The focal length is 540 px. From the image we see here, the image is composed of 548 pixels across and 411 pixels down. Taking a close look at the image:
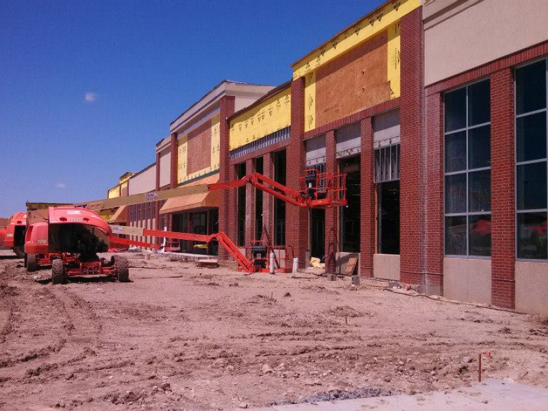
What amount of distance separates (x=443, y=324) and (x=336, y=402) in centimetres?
655

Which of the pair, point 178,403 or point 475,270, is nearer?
point 178,403

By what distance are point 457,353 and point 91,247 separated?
15636 millimetres

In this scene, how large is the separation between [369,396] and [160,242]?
146 ft

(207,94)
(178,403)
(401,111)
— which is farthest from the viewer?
(207,94)

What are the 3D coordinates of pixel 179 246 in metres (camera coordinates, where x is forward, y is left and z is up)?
(41.47, 7.23, -3.11)

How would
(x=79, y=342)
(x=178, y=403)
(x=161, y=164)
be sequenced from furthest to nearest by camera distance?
1. (x=161, y=164)
2. (x=79, y=342)
3. (x=178, y=403)

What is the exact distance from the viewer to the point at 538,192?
43.2ft

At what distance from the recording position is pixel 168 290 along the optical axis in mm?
17938

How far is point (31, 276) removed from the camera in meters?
22.3

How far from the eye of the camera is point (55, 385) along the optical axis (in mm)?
6664

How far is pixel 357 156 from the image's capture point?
2178cm

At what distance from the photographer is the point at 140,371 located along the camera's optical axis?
7.33 meters

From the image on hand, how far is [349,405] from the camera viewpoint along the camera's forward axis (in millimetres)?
5832

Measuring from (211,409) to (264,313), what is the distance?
697cm

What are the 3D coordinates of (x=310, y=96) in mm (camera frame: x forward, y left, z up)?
(24844, -1673, 4989)

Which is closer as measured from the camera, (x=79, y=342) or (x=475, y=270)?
(x=79, y=342)

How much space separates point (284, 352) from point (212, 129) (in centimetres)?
3037

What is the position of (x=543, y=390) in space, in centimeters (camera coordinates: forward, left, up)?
(661, -328, -224)

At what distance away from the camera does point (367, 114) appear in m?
20.4

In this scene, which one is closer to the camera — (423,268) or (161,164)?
(423,268)

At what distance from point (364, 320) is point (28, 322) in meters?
7.11

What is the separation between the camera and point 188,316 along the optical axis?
485 inches
